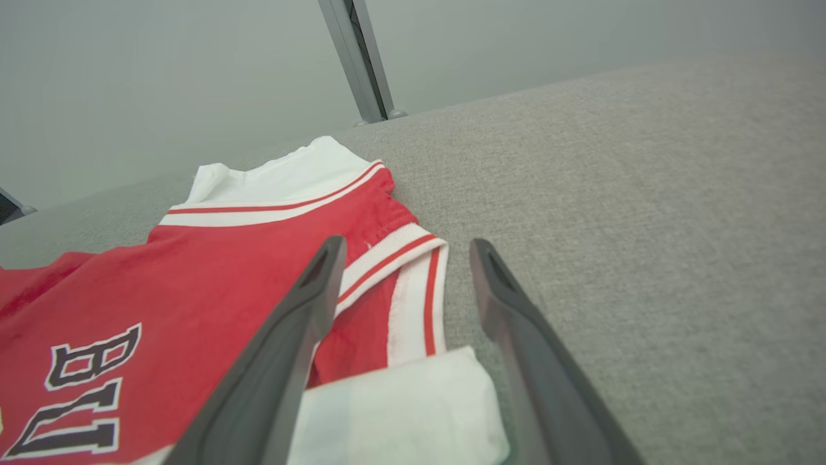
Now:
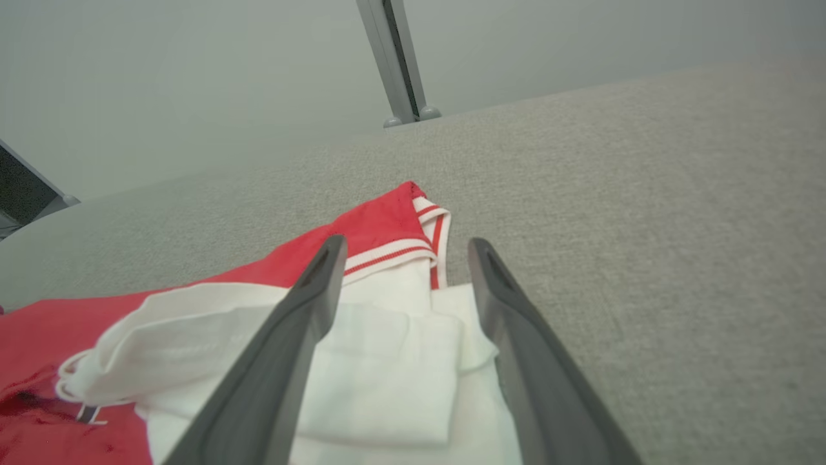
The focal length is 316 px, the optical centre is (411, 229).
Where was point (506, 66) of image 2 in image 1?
[470, 70]
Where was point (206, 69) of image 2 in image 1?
[169, 74]
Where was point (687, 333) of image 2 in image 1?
[607, 305]
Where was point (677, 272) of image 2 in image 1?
[601, 250]
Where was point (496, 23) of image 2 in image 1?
[458, 28]
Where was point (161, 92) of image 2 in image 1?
[123, 98]
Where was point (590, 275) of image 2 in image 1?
[521, 256]
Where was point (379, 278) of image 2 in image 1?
hidden
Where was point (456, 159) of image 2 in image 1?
[408, 154]
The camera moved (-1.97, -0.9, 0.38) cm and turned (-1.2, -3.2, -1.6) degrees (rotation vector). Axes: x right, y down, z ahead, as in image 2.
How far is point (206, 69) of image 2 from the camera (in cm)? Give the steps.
Match in image 1: (169, 74)
Lens distortion: small
Corrected for the turn = (169, 74) rotated by (1.2, 3.2, 1.6) degrees = (198, 66)
Parallax in x = 198 − 206 = -8 px, too small to triangulate
Estimated depth ≈ 55.3 cm
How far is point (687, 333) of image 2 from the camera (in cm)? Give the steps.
Match in image 1: (607, 305)
Lens distortion: too large to triangulate
Estimated depth ≈ 10.7 cm
